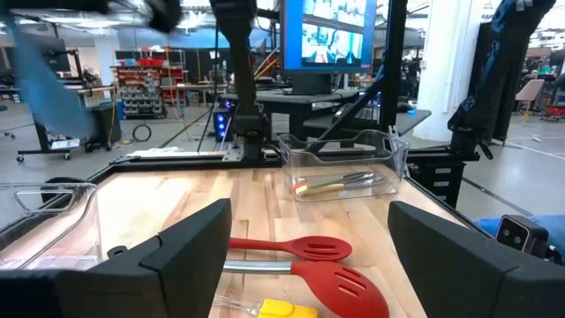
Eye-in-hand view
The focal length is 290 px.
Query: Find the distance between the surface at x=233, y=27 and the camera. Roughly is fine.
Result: 0.6 m
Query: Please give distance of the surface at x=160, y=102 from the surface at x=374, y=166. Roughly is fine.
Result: 4.5 m
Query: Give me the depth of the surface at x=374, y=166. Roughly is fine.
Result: 0.6 m
